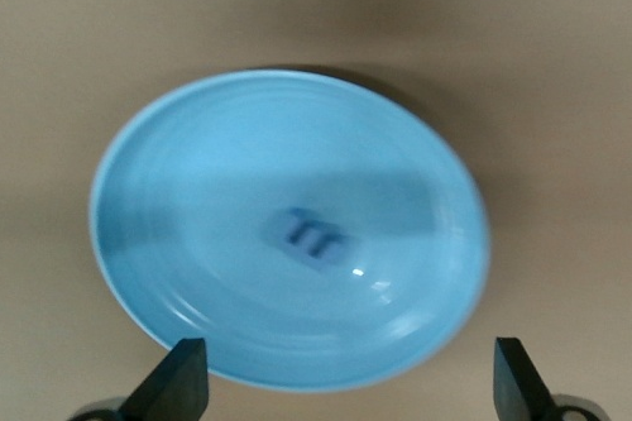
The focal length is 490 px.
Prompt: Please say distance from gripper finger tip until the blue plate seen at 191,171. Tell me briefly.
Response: 13.4 centimetres away.

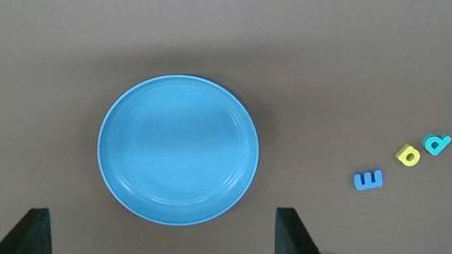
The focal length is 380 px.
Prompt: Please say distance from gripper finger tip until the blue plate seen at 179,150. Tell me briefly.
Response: 32.3 centimetres away.

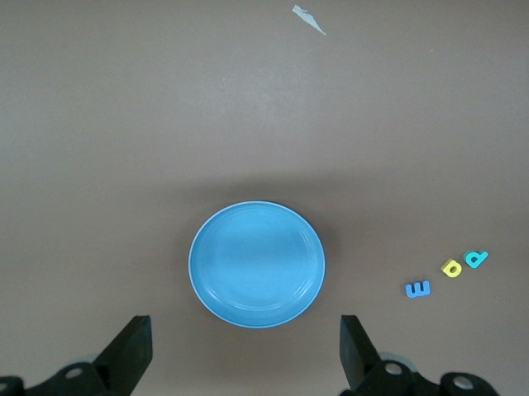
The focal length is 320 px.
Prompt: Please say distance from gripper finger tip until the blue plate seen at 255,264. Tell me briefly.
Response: 31.9 centimetres away.

